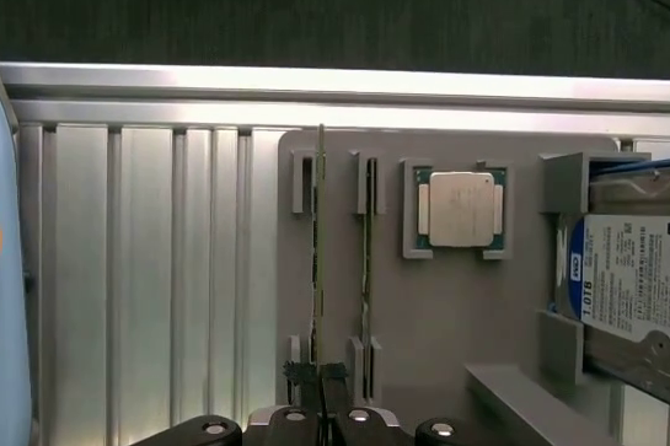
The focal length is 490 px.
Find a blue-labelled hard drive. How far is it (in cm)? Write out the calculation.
Position in the image: (641, 283)
Endpoints: (623, 165), (623, 380)
Size in pixels = 380 − 165 = 215 px
Actual size ≈ 10.5 cm
Distance = focal length × actual size ÷ size in pixels = 490 × 10.5 ÷ 215 = 23.9 cm
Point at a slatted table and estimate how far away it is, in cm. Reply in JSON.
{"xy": [150, 269], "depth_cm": 29.7}
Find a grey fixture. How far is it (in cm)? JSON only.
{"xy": [444, 333], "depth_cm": 29.4}
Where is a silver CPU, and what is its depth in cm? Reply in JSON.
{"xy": [460, 209], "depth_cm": 27.8}
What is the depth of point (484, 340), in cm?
29.5
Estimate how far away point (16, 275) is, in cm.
25.5
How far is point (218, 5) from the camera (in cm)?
111.1
